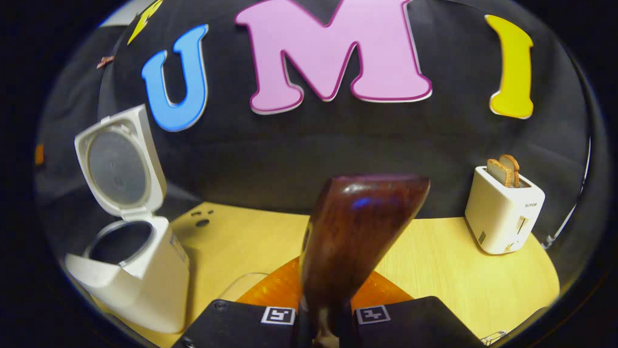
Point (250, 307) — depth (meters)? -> Around 0.06m.
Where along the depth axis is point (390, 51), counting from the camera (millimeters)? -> Around 258mm.
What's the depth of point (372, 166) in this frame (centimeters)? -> Around 41cm.
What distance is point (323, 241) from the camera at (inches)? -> Around 2in.
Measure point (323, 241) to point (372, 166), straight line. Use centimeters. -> Around 38cm.
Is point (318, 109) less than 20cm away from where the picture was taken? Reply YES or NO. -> NO.
